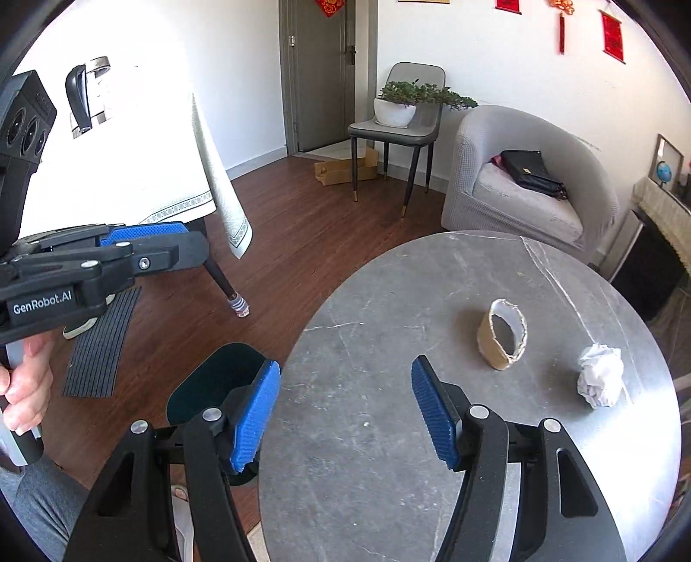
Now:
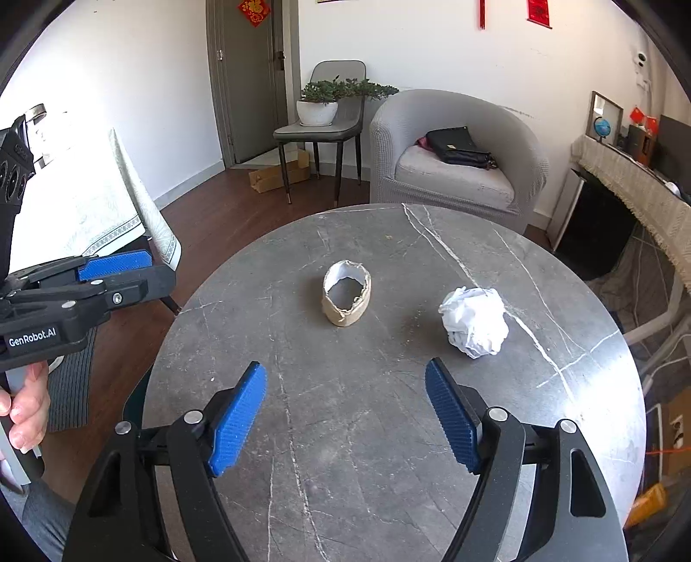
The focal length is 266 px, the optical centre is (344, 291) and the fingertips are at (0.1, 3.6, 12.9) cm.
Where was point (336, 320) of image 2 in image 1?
[498, 364]
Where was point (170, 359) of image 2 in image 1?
[299, 391]
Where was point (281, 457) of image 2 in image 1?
[449, 508]
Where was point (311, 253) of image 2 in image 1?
[453, 279]
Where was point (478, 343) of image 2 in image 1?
[606, 397]
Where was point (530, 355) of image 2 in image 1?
[624, 407]
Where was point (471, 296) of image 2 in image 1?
[603, 353]
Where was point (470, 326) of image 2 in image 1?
[605, 382]
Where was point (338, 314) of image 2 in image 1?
[505, 360]
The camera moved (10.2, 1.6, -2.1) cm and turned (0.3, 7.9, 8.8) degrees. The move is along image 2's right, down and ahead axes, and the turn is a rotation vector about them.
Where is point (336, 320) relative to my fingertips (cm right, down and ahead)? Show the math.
In image 1: (498, 364)
Lens distortion: too large to triangulate
Depth by eye ≈ 20.2 cm
Right of the camera = (x − centre x) × depth ÷ focal length = (336 − 344) × 20.2 ÷ 266 = -0.6 cm
Down from the camera = (y − centre y) × depth ÷ focal length = (320 − 291) × 20.2 ÷ 266 = 2.2 cm
From the fingertips = (right, down, depth) − fingertips = (-0.6, 2.2, 20.2) − (0.1, 3.6, 12.9) = (-0.7, -1.4, 7.3) cm
Between the fingers? no
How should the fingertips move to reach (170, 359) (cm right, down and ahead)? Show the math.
In image 1: (299, 391)
Lens distortion: too large to triangulate
Depth by eye ≈ 18.1 cm
Right of the camera ≈ -14.5 cm
Down from the camera ≈ 5.6 cm
From the fingertips = (right, down, depth) − fingertips = (-14.5, 5.6, 18.1) − (0.1, 3.6, 12.9) = (-14.6, 2.0, 5.2) cm
Between the fingers? no
